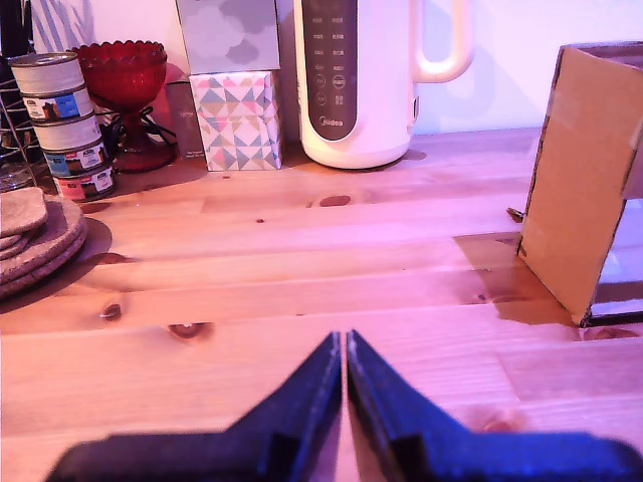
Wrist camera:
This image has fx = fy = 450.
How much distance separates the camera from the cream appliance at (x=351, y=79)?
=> About 51.0 cm.
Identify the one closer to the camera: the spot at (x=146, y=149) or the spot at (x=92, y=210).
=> It's the spot at (x=92, y=210).
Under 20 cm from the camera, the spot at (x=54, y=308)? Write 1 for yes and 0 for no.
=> 0
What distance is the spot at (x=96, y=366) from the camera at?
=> Maybe 32.4 cm.
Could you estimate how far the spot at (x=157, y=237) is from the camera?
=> Depth: 47.5 cm.
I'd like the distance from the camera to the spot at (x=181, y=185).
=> Around 58.8 cm.
